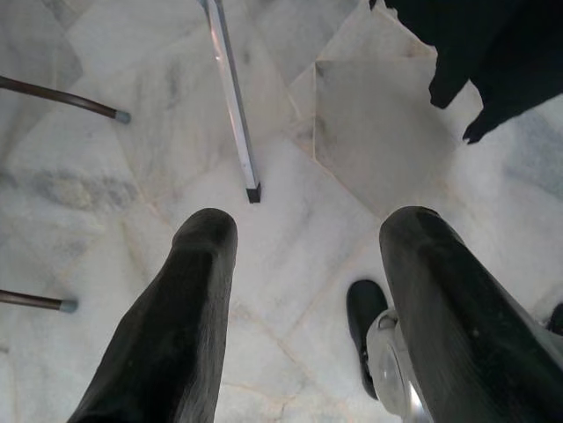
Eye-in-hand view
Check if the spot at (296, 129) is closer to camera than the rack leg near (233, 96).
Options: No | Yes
No
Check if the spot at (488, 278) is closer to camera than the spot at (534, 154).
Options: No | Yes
Yes
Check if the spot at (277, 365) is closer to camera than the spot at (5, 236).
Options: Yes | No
Yes
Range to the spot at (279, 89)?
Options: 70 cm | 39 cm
70 cm
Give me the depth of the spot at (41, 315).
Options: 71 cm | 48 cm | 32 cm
71 cm
